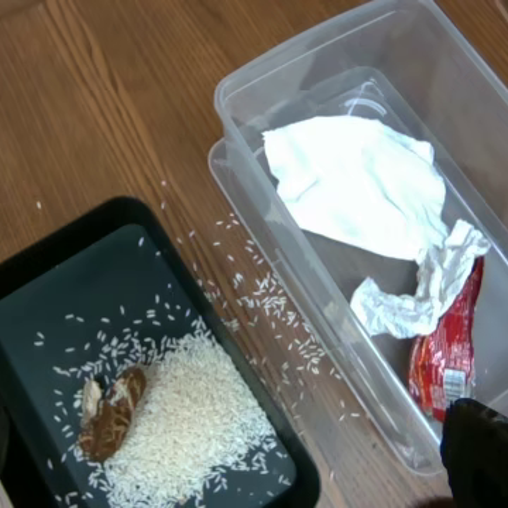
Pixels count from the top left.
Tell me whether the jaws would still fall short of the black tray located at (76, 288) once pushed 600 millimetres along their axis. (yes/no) No.
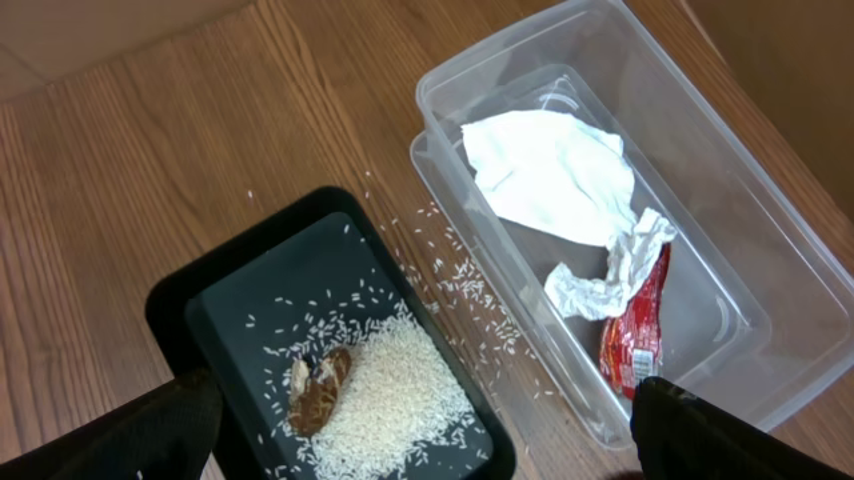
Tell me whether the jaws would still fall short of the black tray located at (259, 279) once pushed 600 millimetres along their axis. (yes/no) No.
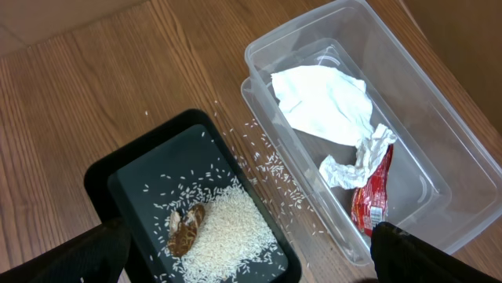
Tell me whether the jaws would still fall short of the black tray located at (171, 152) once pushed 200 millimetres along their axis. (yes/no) Yes.
